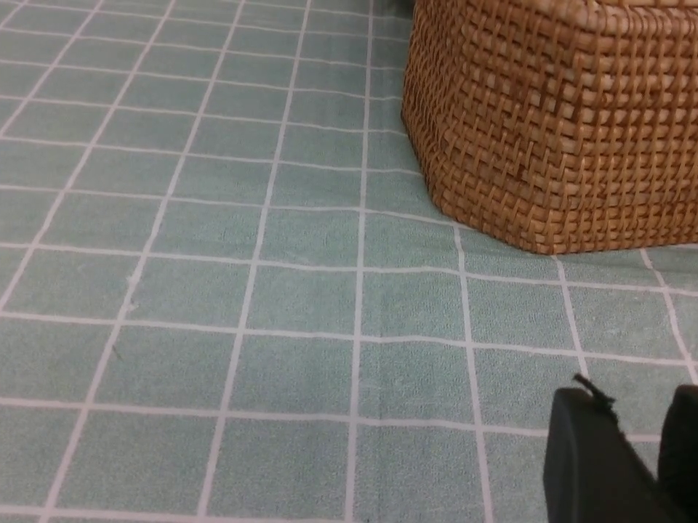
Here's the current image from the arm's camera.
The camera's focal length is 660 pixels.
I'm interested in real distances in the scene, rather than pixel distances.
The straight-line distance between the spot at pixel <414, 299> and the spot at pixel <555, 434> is eighteen centimetres.
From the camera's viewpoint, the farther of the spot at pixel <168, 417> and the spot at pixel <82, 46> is the spot at pixel <82, 46>.
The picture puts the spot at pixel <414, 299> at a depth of twenty-nine centimetres.
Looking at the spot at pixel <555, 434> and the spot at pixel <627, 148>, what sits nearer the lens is the spot at pixel <555, 434>.
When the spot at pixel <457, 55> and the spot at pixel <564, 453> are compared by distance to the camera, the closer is the spot at pixel <564, 453>.
